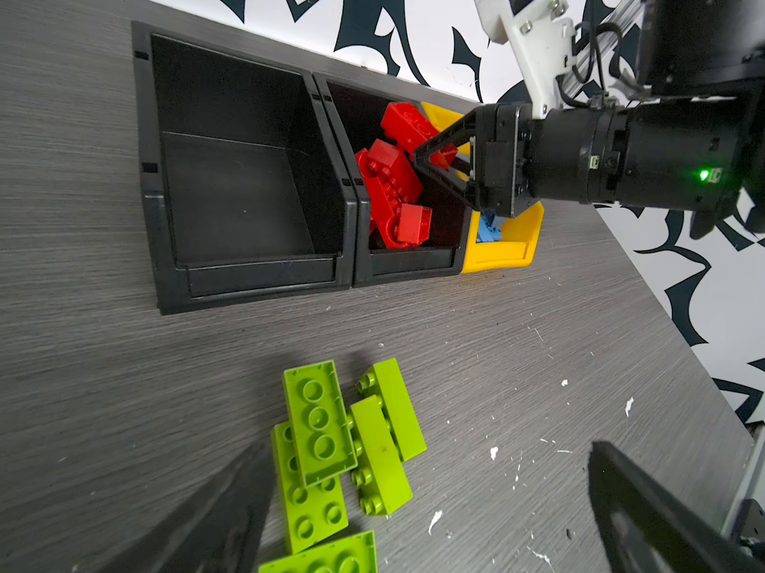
- From the viewpoint of the camera, is the yellow container at (510, 252) to the right or left of the studs-up brick at (313, 506)?
(1) left
(2) right
- 2
- Pick the yellow container at (510, 252) as your reference: is the lime green brick at (381, 480) to the left or to the right in the frame?
(1) left
(2) right
- 1
- Direction check: does moving the lime green lego at (323, 444) to the yellow container at (510, 252) mean going left or right in the image?
(1) left
(2) right
- 2
